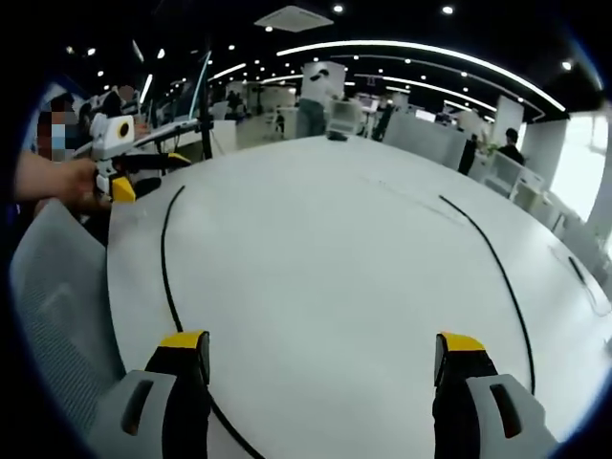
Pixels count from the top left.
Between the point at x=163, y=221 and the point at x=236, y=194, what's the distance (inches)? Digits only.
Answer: 6.2
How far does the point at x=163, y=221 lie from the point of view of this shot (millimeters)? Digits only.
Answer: 298
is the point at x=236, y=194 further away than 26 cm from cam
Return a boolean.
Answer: True
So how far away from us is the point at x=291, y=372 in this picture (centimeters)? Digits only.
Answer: 14.2
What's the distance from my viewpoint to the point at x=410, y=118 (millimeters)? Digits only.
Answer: 900
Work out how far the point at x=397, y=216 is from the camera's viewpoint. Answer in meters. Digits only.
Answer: 0.352
